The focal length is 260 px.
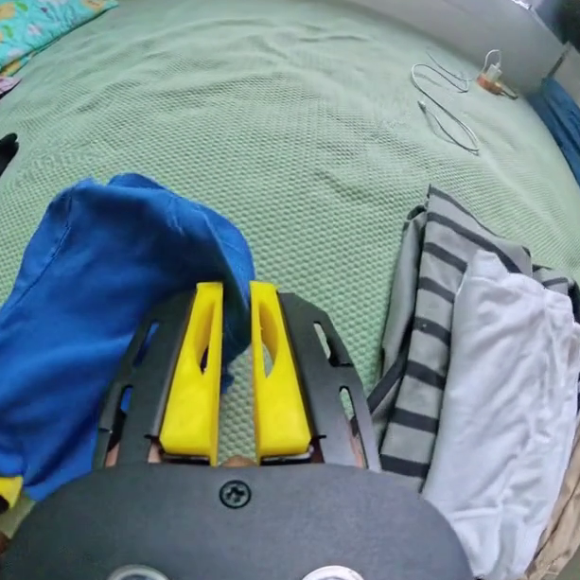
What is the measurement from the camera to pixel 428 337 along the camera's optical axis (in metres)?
0.184

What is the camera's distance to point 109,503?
3.4 centimetres

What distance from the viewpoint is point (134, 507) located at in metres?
0.035

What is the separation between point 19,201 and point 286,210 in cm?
29.1

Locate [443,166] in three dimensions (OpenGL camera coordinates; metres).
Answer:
(0.210, 0.162, -0.307)

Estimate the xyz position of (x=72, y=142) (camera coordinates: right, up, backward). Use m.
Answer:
(-0.247, 0.179, -0.213)

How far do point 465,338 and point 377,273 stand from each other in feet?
0.306

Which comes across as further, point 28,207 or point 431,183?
point 431,183

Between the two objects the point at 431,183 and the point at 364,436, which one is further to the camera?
the point at 431,183

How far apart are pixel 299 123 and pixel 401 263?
0.195 meters

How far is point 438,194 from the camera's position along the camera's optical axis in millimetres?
230

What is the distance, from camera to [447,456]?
0.150 meters

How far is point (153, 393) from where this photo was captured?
0.064 m

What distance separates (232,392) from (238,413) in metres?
0.016

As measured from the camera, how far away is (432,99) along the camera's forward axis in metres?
0.401

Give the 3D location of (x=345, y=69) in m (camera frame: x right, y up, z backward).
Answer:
(0.116, 0.388, -0.377)

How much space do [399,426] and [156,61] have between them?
1.792 feet

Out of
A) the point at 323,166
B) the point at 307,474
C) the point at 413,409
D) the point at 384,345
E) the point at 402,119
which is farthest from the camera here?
the point at 402,119

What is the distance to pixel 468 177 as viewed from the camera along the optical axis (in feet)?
1.033

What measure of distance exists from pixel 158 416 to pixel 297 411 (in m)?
0.037

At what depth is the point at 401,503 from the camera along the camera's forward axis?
0.044 metres

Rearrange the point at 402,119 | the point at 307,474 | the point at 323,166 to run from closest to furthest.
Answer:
1. the point at 307,474
2. the point at 323,166
3. the point at 402,119

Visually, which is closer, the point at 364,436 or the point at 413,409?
the point at 364,436
